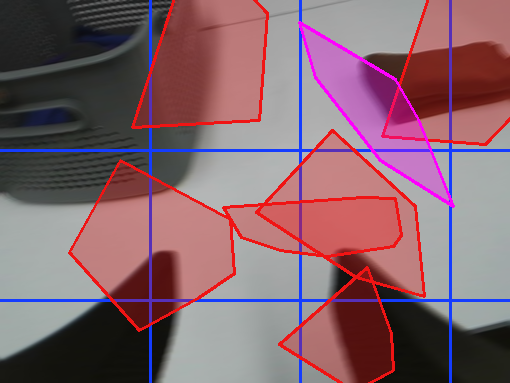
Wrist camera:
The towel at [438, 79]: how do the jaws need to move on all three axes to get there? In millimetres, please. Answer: right 226, then up 10, then forward 377
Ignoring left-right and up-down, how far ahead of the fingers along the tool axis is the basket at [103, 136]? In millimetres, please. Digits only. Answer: 272
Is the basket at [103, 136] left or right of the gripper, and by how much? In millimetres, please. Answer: left 141
